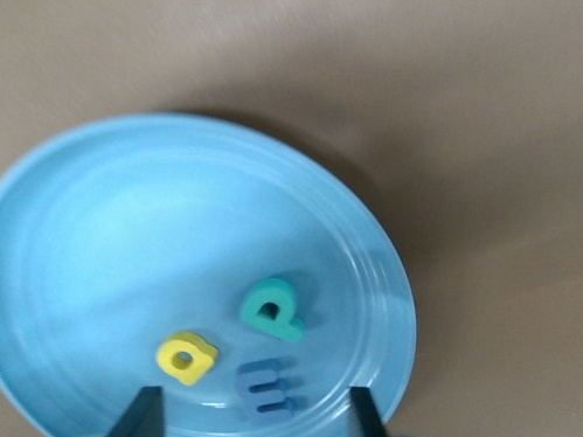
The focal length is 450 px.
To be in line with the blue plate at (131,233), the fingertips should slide 6 centimetres to the left.
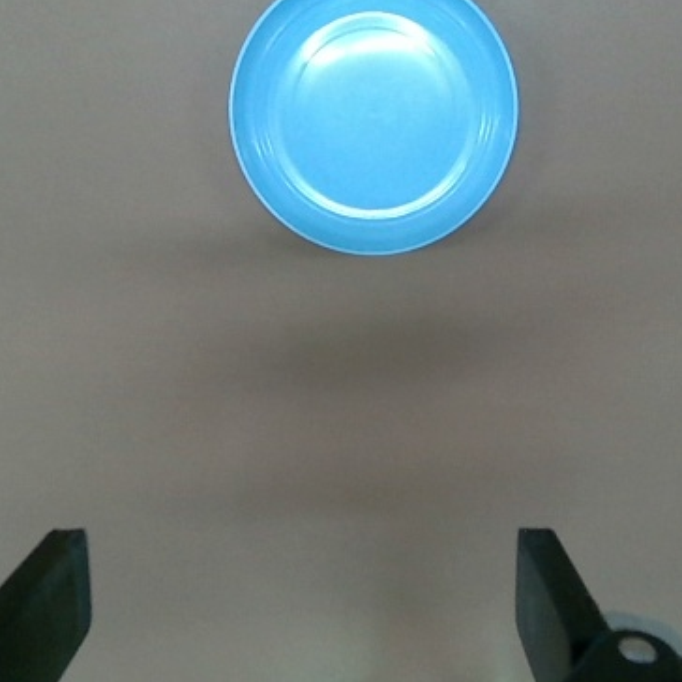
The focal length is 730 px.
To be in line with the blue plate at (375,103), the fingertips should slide 3 centimetres to the right.
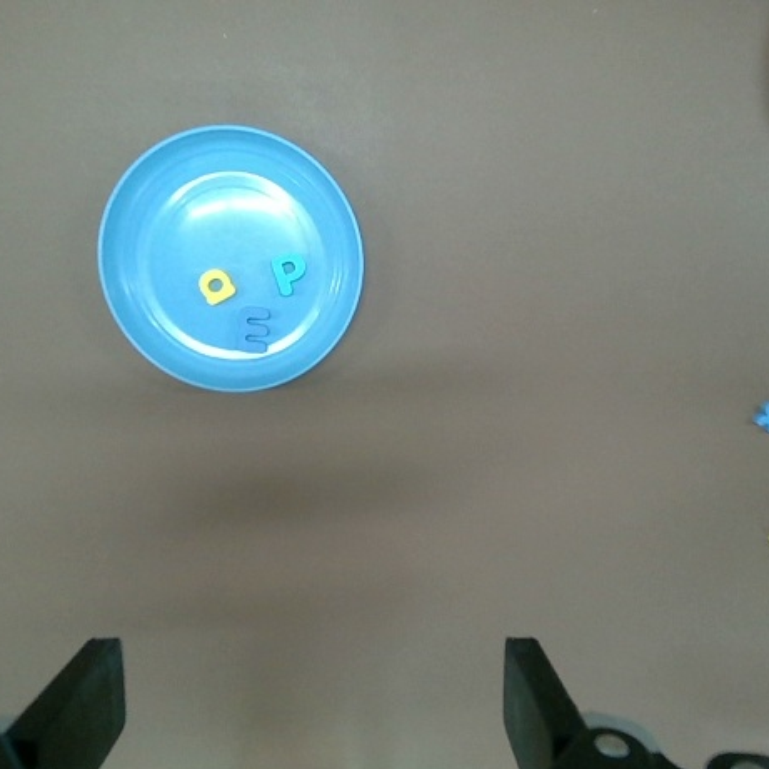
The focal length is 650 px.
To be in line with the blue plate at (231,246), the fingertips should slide 9 centimetres to the left.
